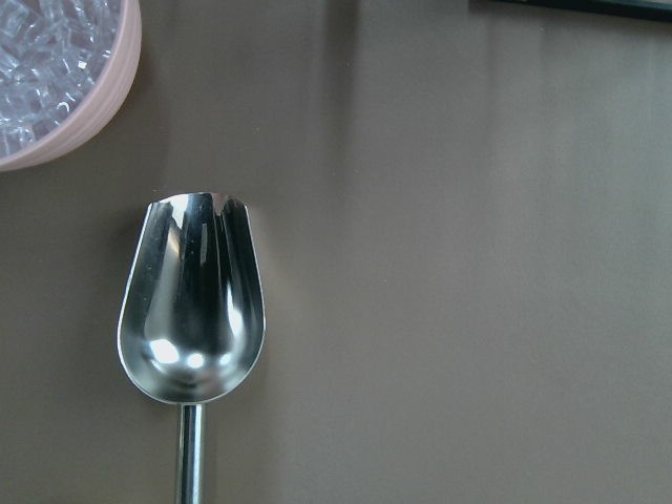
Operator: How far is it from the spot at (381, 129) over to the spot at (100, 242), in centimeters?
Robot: 22.7
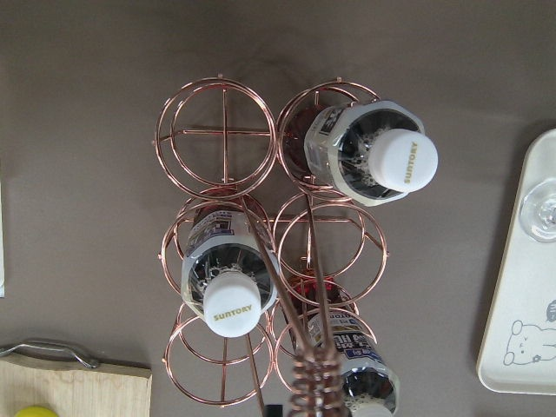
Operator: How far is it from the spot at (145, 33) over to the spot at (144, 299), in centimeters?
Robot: 27.3
